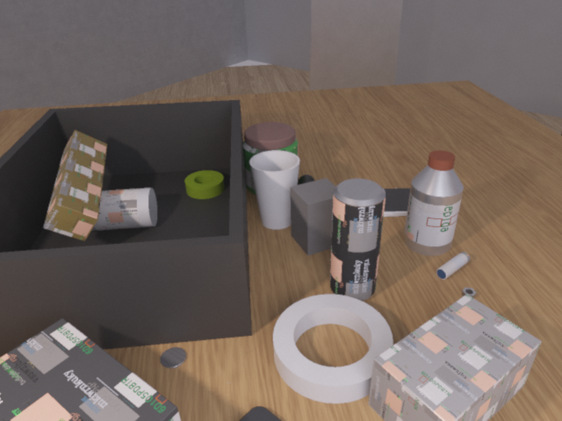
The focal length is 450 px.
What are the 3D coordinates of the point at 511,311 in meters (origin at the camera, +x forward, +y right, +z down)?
(0.490, 0.253, 0.111)

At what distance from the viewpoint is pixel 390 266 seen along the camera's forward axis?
0.563m

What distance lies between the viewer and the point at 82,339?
0.384m

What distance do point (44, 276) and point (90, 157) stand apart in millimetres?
249

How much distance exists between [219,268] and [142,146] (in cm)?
41.4

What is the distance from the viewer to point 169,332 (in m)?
0.462

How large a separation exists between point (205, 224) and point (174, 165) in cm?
18.4

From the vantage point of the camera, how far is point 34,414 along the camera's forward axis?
0.327 meters

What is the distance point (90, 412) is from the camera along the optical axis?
326 millimetres

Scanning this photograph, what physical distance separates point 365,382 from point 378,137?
599 mm

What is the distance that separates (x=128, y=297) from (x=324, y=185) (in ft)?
0.902

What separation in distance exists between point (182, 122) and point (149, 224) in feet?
0.664

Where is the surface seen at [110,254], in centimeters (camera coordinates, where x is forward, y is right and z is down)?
(40.6, -15.0, 3.9)

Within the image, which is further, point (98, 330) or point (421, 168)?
point (421, 168)

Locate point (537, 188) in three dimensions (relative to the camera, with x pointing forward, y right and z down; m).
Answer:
(0.715, 0.411, -0.036)

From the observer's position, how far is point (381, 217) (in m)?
0.459

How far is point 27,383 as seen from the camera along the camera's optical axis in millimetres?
349

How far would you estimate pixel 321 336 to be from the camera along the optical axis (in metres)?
0.471

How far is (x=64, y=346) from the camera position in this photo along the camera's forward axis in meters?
0.379
